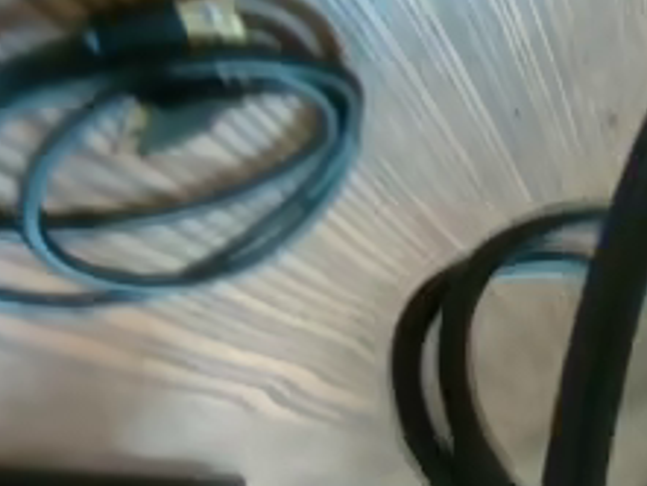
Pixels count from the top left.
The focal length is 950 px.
Distance of the spot at (180, 338) from the lens (millimeters)?

392 mm

If I'm looking through this camera, how far away is the spot at (505, 165) (millimeters)?

337 mm

Let me know the depth of the spot at (121, 45). Measure in millimeters.

214 mm

Is the separation between the spot at (13, 147) and the camera under 400 mm? (yes/no)

yes

Estimate how far from the lens the spot at (54, 209) is. Measure in millimeters.

280 mm

Is the spot at (127, 297) less than 640 mm away from where the picture was taken? (yes/no)

yes

What's the z-distance of the spot at (185, 303) from the camera (millimeters)?

362 mm

Between the spot at (13, 147) and the spot at (505, 165), how far is it (millimeters)?

161 mm

